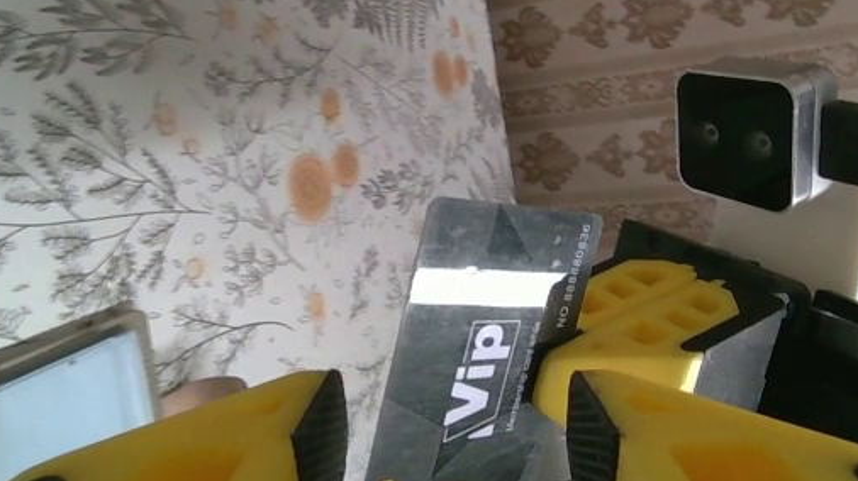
- Is the gripper lined up with the grey credit card at (501, 275) to within 0.031 meters?
- Yes
- Would the gripper still be short of the grey credit card at (501, 275) after advancing 0.075 meters in the direction it points?
- No
